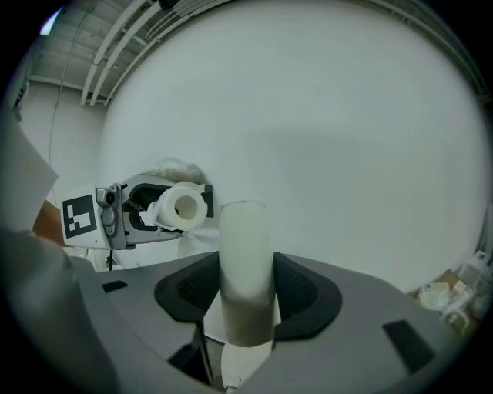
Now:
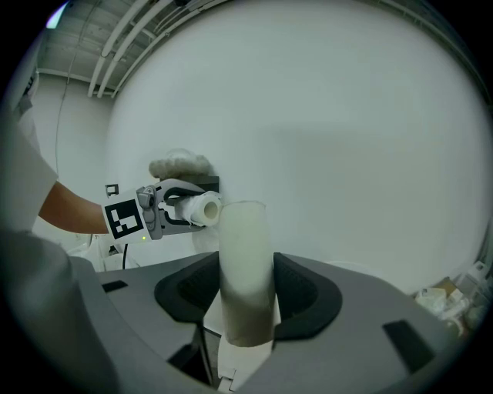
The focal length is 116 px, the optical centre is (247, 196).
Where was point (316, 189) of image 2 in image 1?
[312, 195]
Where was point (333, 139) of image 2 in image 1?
[328, 142]
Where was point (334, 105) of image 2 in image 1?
[328, 107]
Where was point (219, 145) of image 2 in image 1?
[210, 152]
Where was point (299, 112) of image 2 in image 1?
[292, 115]
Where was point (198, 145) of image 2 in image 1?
[189, 153]
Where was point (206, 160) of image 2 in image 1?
[198, 169]
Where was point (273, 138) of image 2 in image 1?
[265, 143]
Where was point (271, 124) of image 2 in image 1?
[263, 129]
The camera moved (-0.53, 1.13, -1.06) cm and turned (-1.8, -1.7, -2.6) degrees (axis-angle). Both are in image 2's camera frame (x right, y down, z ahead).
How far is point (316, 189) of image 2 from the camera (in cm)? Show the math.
Match in image 1: (312, 195)
Lens distortion: too large to triangulate
Estimated depth ≈ 23.9 cm
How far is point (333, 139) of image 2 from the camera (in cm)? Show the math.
Match in image 1: (328, 142)
Lens distortion: too large to triangulate
Estimated depth ≈ 21.0 cm
